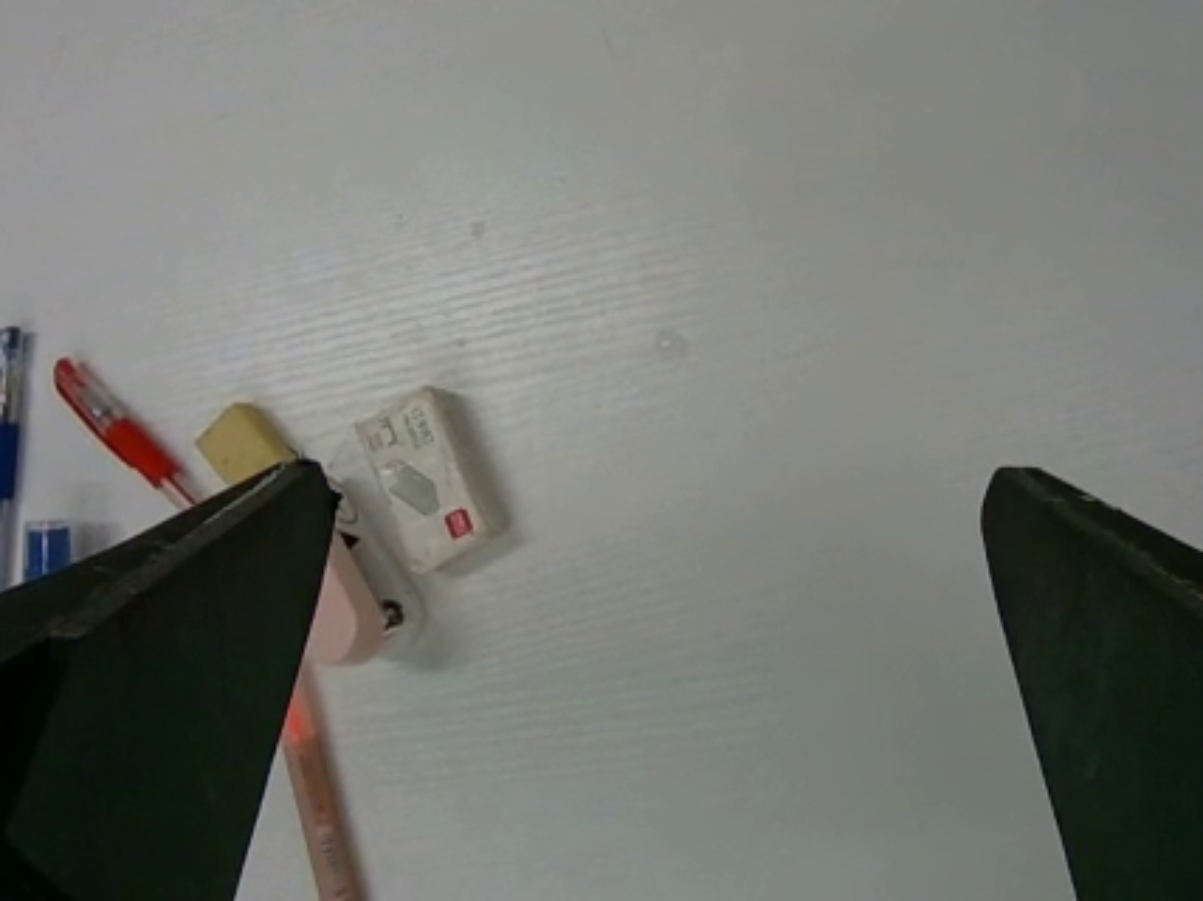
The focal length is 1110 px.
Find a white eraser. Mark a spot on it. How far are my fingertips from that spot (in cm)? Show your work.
Where the fingertips would meet: pixel (649, 488), depth ≈ 14.9 cm
White eraser: pixel (429, 480), depth ≈ 36.3 cm
Forward = object depth − fingertip depth = 36.3 − 14.9 = 21.4 cm
Right of the fingertips ≈ -7.2 cm
Down from the fingertips ≈ 2.7 cm
Total distance = √(forward² + right² + down²) = √(21.4² + (-7.2)² + 2.7²) = 22.7 cm
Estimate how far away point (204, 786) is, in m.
0.111
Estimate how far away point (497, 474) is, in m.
0.374
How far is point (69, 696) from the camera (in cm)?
8.6
